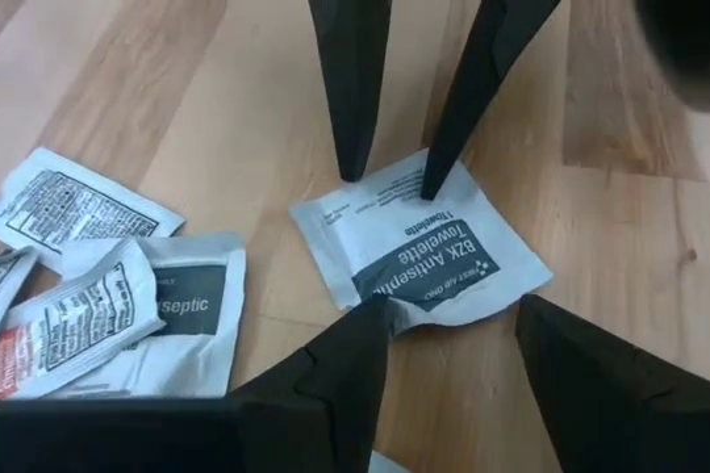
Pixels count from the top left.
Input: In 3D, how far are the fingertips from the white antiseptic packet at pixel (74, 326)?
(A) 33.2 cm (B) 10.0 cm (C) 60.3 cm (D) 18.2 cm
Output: B
